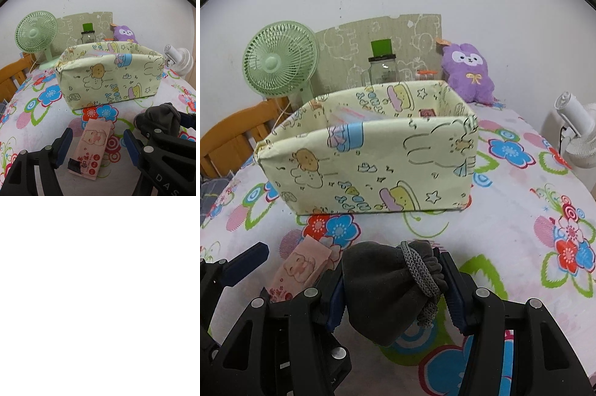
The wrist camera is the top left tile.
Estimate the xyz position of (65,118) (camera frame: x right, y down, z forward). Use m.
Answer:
(-0.063, 0.039, 0.168)

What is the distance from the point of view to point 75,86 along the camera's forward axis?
13.5cm

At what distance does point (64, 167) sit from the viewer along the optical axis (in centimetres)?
9.9

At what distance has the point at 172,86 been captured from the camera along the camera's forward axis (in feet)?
0.704

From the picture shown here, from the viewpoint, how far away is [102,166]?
100 mm

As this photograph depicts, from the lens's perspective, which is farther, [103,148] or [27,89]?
[27,89]

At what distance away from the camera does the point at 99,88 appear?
0.149 m

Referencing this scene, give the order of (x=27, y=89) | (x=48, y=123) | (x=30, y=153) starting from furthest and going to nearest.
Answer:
(x=27, y=89), (x=48, y=123), (x=30, y=153)

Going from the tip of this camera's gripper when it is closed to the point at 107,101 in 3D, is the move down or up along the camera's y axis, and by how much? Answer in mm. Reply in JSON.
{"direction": "up", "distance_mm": 38}

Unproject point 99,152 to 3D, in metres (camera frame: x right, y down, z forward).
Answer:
(0.002, 0.072, 0.108)

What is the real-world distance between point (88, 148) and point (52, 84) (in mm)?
241

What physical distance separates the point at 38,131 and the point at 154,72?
0.248 metres

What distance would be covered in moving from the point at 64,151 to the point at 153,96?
208 mm

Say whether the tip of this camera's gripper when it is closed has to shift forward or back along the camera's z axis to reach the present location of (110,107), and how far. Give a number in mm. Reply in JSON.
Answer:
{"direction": "forward", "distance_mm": 47}

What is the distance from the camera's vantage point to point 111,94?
16.3 cm

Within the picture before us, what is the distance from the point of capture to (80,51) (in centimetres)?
23.2

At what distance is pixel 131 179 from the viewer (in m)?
0.079

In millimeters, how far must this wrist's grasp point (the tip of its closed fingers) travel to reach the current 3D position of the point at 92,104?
56

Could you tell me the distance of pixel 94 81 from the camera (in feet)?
0.455

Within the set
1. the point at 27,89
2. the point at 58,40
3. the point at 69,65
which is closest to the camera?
the point at 69,65

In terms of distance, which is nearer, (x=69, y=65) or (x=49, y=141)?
(x=69, y=65)

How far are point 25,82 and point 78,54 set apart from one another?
312 millimetres

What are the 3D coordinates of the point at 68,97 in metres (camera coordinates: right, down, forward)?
(-0.049, -0.001, 0.150)

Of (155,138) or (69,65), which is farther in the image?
(69,65)

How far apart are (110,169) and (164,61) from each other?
0.197 metres

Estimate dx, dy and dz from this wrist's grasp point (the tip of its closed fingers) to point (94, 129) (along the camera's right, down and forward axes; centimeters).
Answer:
(-0.5, 0.3, 0.9)

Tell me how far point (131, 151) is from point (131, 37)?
570 mm
